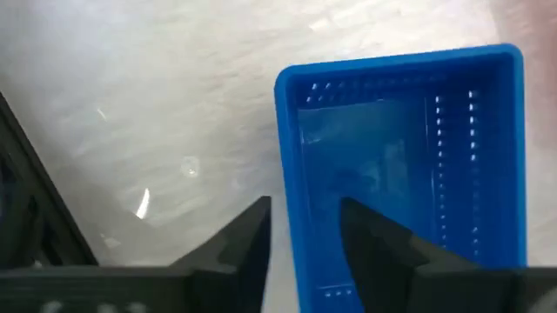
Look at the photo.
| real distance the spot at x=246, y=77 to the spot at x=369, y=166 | 0.097 metres |
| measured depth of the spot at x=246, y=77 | 0.186 metres |
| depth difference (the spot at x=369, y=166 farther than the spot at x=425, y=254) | 0.105 metres |
